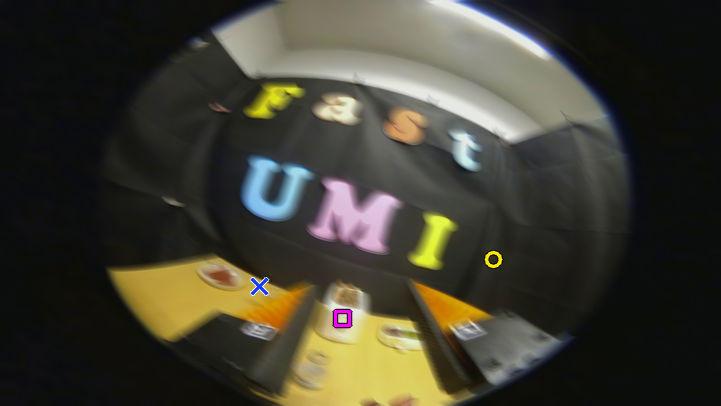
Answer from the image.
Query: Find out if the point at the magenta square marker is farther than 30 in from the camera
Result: no
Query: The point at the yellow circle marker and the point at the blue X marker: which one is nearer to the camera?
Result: point at the blue X marker
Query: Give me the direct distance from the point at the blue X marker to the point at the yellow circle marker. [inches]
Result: 42.8
